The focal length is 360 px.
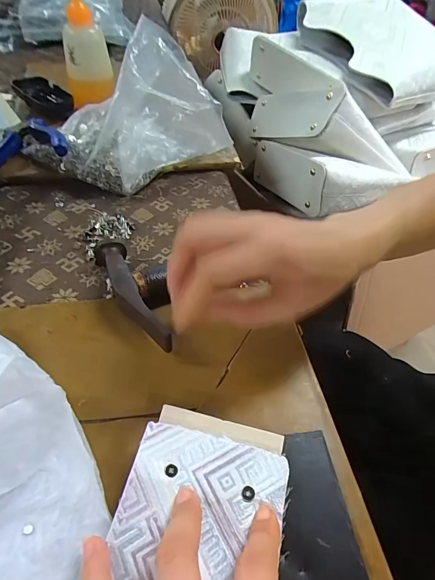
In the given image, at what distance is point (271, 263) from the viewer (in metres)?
0.221

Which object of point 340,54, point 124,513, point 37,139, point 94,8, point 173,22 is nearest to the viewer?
point 124,513

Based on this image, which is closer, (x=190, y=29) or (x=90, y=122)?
(x=90, y=122)

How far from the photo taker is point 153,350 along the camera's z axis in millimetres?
279

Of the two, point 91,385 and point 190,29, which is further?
point 190,29

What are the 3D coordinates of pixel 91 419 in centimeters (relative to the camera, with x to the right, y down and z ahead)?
(-8.7, 8.9, 24.8)

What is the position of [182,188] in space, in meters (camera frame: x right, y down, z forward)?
(-0.043, -0.125, 0.457)

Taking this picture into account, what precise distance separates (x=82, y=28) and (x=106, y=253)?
36.4cm

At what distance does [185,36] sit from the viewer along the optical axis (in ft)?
3.596

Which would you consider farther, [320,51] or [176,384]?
[320,51]

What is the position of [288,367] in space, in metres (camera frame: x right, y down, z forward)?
(0.056, 0.061, 0.283)

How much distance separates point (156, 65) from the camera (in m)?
0.411

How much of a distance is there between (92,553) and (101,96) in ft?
1.891

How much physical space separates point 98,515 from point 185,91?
0.410 meters

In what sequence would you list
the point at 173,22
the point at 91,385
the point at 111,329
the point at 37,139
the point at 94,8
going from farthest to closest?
the point at 173,22 > the point at 94,8 > the point at 37,139 > the point at 111,329 > the point at 91,385

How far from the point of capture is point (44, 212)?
0.416 metres

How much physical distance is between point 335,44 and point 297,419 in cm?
79.4

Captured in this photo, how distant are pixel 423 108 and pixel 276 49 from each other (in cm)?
34.6

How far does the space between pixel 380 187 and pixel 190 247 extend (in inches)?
19.40

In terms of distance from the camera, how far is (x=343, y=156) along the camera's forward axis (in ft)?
2.083

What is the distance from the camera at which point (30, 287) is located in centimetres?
34.0

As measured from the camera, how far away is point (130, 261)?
14.59 inches

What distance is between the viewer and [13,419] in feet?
0.712
